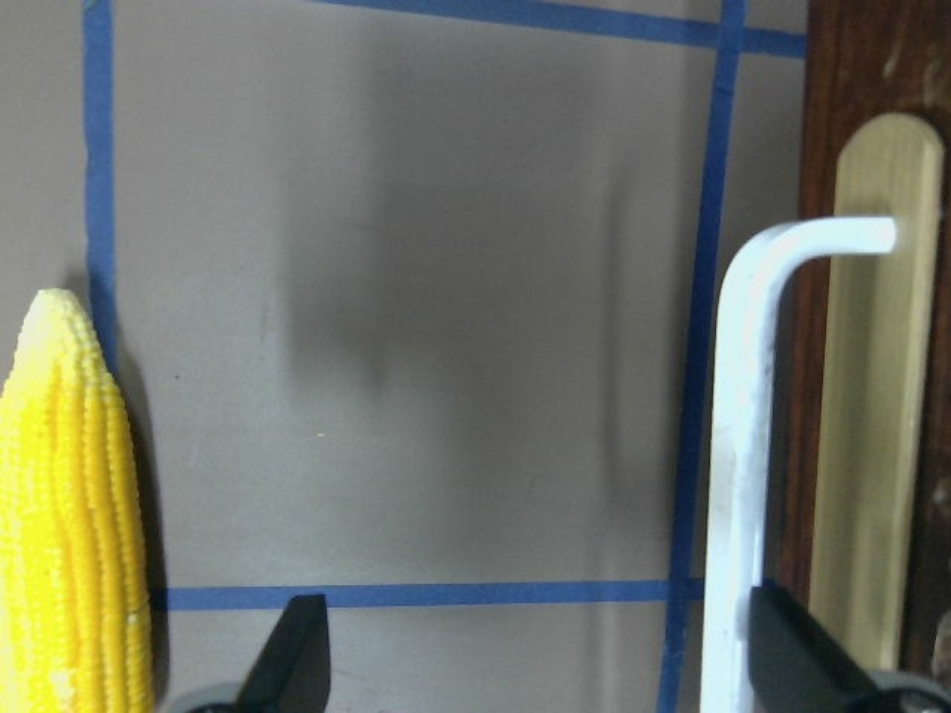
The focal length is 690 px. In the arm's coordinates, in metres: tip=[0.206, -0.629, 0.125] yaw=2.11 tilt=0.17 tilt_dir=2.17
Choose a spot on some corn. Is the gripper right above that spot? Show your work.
Corn: pixel (67, 520)
Going straight down, the gripper lands at: (456, 463)
Error right in the image ≈ -0.136 m
Error up in the image ≈ 0.001 m
Image right, in the arm's axes = (cos(yaw), sin(yaw)) = (cos(2.11), sin(2.11)) = (-0.513, 0.858)
Image up, in the arm's axes = (-sin(yaw), cos(yaw)) = (-0.858, -0.513)
Move = error right × image right + error up × image up = -0.136 × (-0.513, 0.858) + 0.001 × (-0.858, -0.513) = (0.069, -0.117) m
Target = tip + move = (0.206, -0.629) + (0.069, -0.117) = (0.275, -0.746) m
Length of the move = √(0.069² + (-0.117)²) = 0.136 m
Lined up (within 0.02 m)? 0.136 ≥ 0.02, so no
